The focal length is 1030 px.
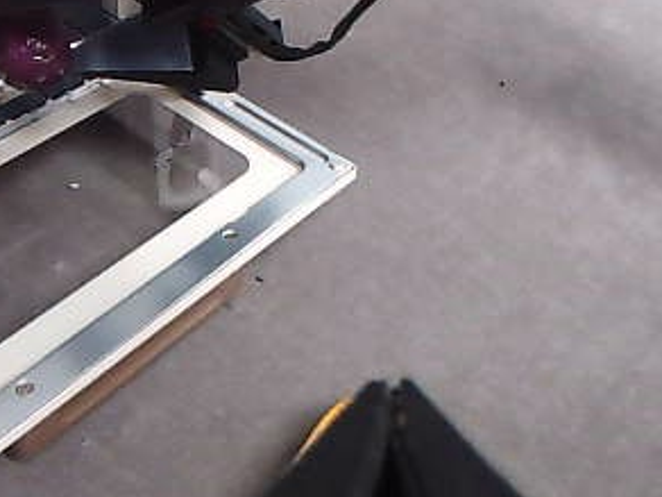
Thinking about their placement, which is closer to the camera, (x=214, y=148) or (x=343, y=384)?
(x=343, y=384)

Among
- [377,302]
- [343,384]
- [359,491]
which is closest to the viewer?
[359,491]

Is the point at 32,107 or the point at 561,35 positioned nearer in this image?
the point at 32,107

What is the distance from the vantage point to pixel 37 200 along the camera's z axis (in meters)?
0.56

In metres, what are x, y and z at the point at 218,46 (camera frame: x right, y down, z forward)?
(-0.049, -0.089, 0.455)

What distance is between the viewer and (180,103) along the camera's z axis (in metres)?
0.57

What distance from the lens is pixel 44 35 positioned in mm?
510

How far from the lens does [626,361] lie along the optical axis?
53.9 centimetres

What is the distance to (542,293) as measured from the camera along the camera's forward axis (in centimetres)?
56.4

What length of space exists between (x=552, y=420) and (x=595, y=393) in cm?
3.1

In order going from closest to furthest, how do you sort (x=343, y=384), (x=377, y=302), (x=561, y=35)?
1. (x=343, y=384)
2. (x=377, y=302)
3. (x=561, y=35)

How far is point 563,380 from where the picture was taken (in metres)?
0.53

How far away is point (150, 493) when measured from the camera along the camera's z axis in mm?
455

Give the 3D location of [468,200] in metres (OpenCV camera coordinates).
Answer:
(0.081, -0.028, 0.606)

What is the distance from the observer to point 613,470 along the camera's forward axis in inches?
19.39

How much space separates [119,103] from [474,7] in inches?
10.99

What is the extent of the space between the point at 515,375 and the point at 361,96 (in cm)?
22.5

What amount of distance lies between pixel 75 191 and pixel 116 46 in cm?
14.2

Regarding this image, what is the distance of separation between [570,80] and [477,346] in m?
0.26

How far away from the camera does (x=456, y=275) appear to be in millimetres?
564

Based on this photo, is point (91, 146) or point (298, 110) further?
point (298, 110)

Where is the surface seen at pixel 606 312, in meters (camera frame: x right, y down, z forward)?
(0.152, 0.035, 0.561)

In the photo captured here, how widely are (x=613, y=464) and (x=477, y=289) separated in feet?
0.39
